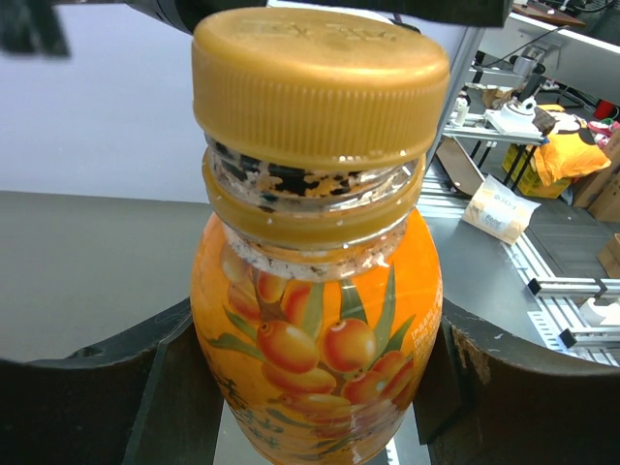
pixel (x=485, y=356) camera range (inches):
2.8
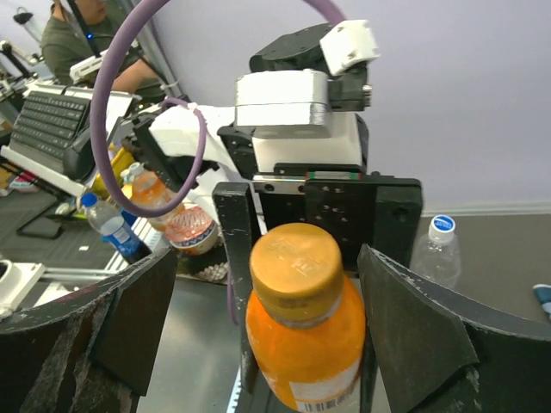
pixel (x=42, y=399) camera range (inches):
2.6
